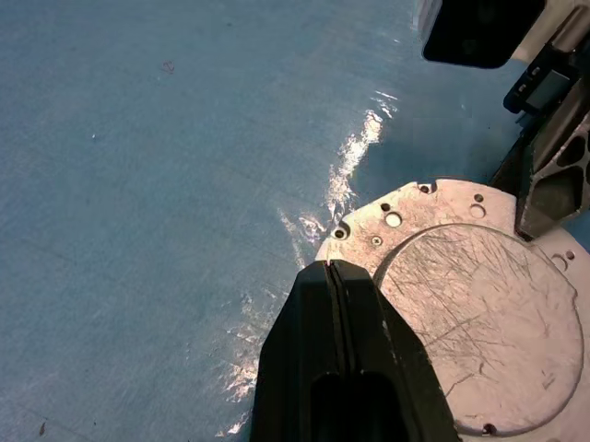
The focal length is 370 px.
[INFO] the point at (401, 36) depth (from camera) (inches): 10
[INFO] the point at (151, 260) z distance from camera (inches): 6
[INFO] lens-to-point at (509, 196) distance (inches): 5
